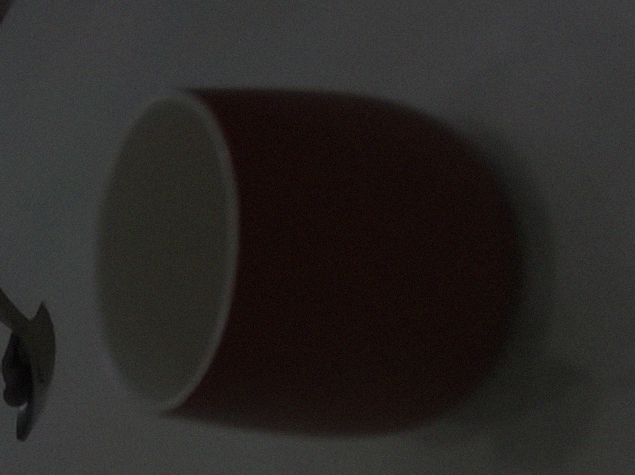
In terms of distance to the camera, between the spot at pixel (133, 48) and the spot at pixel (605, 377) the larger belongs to the spot at pixel (133, 48).
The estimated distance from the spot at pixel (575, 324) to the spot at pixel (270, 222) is 85 mm.
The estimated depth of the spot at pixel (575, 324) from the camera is 281 mm.
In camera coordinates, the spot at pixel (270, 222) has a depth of 245 mm.
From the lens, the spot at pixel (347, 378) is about 268 mm away.
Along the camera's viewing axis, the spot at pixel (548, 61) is 296 mm out.
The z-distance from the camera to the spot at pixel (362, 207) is 259 mm.
